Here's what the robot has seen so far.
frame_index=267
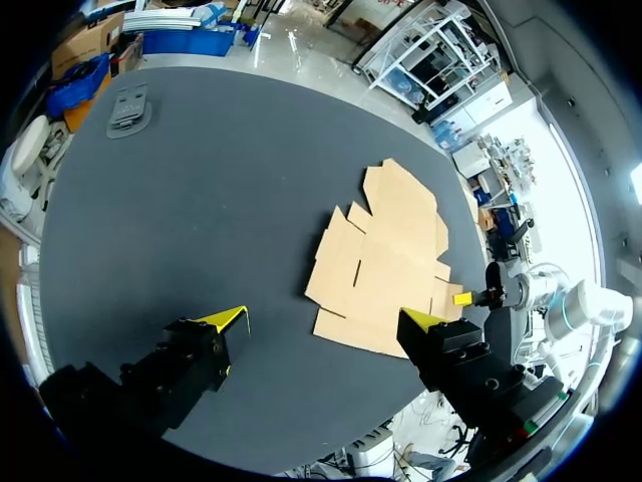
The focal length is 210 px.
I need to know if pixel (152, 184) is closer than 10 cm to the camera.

no

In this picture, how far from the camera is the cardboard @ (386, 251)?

35.5 cm

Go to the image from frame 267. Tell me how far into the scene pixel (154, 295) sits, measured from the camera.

16.4 cm

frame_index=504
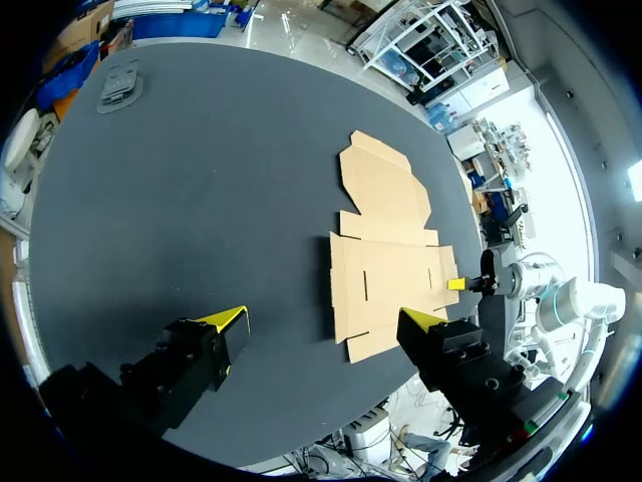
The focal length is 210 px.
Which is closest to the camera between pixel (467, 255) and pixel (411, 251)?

pixel (411, 251)

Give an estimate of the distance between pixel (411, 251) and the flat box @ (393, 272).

7.6 cm

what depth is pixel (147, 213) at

16.5 cm

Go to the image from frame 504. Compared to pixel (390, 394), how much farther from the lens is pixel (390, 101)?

25.4 cm

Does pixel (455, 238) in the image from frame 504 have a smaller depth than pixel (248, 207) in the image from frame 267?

no

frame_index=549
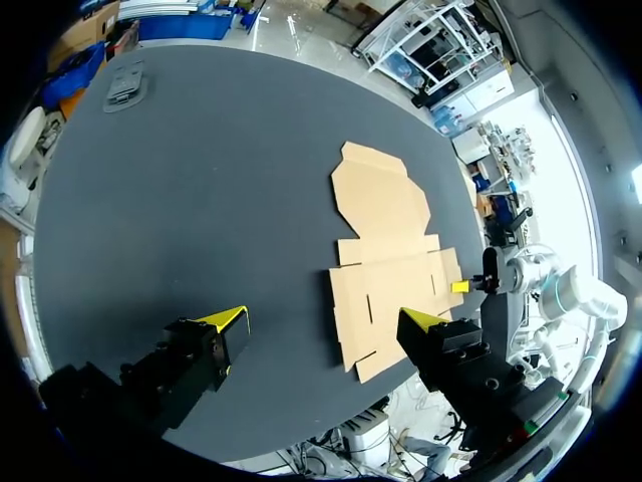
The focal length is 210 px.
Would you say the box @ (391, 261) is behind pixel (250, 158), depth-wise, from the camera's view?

yes

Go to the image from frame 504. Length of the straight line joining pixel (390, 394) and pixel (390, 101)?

73.4 cm

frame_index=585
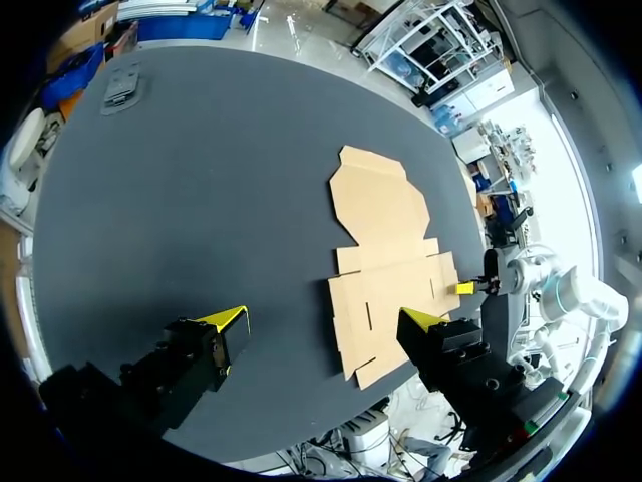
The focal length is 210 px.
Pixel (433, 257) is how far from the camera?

41.9 cm

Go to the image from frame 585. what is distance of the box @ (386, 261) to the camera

33.6 cm

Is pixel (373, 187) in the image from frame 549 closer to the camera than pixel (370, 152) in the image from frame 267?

yes

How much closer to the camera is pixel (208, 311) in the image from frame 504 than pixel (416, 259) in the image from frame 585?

20.1 cm

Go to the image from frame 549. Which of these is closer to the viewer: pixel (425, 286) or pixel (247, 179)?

pixel (247, 179)

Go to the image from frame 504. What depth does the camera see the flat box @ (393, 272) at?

33.3 cm

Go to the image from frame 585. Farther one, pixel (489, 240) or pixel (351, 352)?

pixel (489, 240)

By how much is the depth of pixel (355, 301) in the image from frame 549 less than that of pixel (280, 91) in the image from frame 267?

7.0 cm

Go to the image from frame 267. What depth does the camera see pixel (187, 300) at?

18.3 cm

